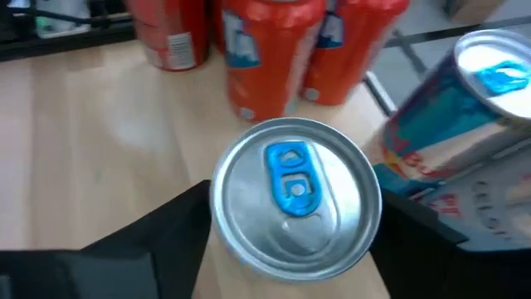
what correction lines the end effector up with the blue-and-silver can at (465, 124)? horizontal and vertical
I need it in cm.
right by 8.0 cm and up by 2.3 cm
How far does the TCP still need to travel forward to reach the level of the blue-and-silver can at (465, 124) in cm?
2.0 cm
